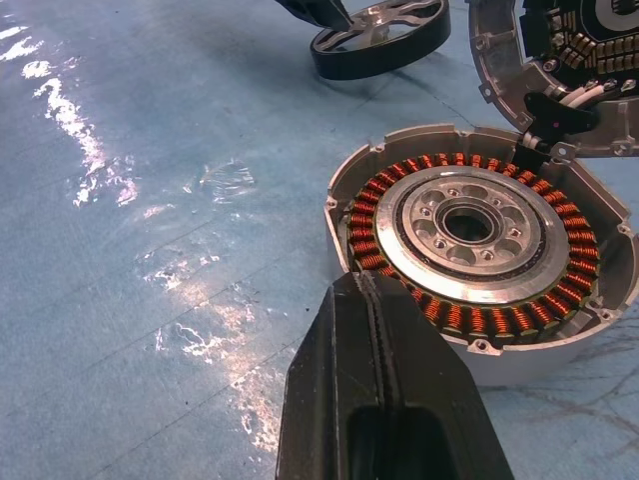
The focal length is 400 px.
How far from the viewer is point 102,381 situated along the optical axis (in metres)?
0.130

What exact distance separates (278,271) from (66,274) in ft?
0.281

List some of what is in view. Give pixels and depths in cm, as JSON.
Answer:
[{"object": "open motor housing", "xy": [479, 290], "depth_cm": 11.5}]

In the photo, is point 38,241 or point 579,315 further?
point 38,241

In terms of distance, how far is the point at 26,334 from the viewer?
14.1cm

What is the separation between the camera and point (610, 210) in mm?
126

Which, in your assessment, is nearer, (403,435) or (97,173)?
(403,435)

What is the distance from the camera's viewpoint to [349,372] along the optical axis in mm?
63

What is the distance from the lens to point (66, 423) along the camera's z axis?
0.122 metres

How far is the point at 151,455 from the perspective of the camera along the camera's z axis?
0.116m

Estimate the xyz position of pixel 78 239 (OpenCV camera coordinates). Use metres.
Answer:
(-0.102, 0.000, 0.169)

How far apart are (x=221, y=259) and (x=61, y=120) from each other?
151mm

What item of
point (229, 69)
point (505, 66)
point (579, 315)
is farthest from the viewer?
point (229, 69)

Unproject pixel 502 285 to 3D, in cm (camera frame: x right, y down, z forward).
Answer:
(5.5, 1.3, 11.5)

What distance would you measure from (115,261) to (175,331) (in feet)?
0.147

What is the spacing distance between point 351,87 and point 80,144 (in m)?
0.158

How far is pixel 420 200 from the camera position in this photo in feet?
0.451

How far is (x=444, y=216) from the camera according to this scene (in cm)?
13.4
